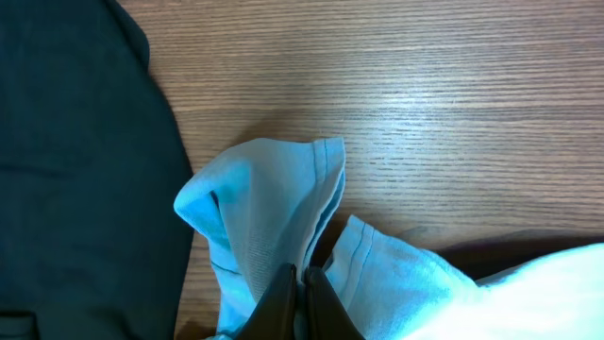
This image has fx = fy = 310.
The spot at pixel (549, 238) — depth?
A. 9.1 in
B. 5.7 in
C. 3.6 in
A
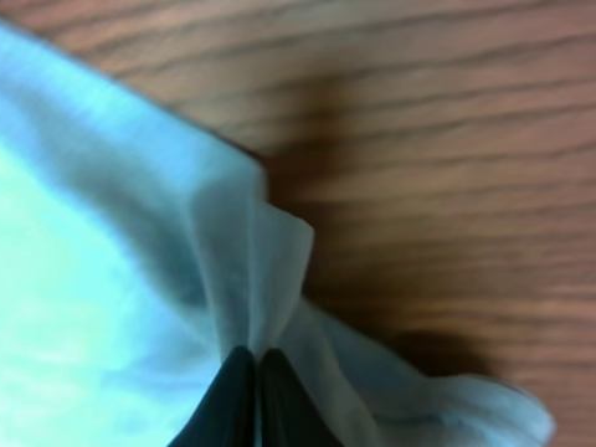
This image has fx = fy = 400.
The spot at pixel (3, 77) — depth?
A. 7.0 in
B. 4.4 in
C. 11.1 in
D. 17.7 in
B
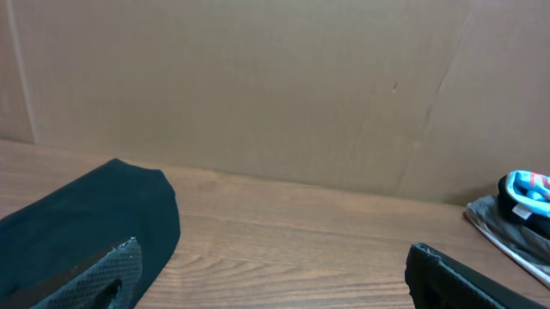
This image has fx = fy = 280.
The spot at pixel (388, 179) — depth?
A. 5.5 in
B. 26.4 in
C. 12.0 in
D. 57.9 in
B
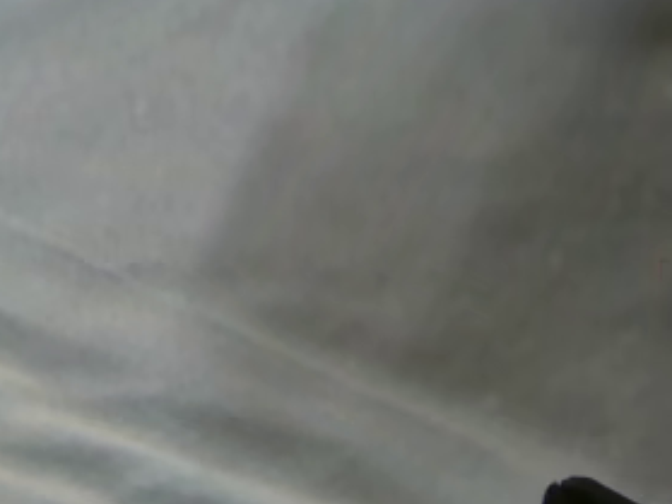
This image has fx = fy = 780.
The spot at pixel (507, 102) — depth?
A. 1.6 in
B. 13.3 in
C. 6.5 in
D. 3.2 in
C
